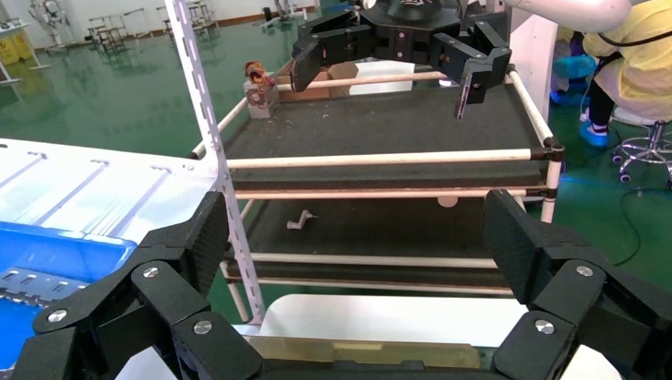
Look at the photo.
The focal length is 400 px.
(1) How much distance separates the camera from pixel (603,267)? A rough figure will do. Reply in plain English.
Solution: Measured from the camera, pixel (603,267) is 0.11 m away.
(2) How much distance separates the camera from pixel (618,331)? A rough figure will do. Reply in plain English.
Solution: Measured from the camera, pixel (618,331) is 0.10 m away.
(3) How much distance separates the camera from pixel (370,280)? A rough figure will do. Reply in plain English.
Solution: Measured from the camera, pixel (370,280) is 1.39 m away.
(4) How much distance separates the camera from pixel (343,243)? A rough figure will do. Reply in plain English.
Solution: Measured from the camera, pixel (343,243) is 1.48 m away.
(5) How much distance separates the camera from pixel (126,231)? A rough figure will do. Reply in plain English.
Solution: Measured from the camera, pixel (126,231) is 0.56 m away.
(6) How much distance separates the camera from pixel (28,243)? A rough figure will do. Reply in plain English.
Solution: Measured from the camera, pixel (28,243) is 0.44 m away.
